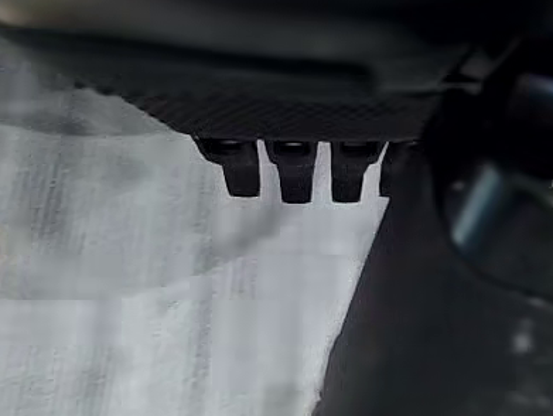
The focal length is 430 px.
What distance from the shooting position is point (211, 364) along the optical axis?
577 mm

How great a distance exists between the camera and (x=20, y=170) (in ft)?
2.093

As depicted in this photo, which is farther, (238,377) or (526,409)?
(238,377)

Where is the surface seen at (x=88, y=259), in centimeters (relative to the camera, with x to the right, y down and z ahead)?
(-25.1, 7.3, 60.7)

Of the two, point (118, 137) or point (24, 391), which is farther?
point (118, 137)

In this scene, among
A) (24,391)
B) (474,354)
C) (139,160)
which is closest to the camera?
(474,354)

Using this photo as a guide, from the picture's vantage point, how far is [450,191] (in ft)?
0.162

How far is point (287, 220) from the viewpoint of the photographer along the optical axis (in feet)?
2.166

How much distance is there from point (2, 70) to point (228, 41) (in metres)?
0.758

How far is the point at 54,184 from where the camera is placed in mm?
636

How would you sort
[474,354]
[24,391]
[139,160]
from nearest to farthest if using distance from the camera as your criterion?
[474,354] → [24,391] → [139,160]

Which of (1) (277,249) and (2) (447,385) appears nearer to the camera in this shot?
(2) (447,385)

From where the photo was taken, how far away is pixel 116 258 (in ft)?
2.006

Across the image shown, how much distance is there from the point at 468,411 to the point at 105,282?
607 mm

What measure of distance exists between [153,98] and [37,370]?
0.603 meters

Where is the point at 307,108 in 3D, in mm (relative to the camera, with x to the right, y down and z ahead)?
(5, -16, 72)

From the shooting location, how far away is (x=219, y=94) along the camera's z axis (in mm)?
69

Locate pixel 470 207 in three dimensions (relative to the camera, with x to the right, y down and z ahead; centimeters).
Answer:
(2.3, 0.0, 4.7)

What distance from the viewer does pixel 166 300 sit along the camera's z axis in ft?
1.965

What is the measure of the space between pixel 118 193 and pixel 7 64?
25.2 cm

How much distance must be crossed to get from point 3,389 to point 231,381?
0.274 m

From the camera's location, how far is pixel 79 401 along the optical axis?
0.550 meters

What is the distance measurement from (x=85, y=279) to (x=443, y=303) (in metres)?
0.618
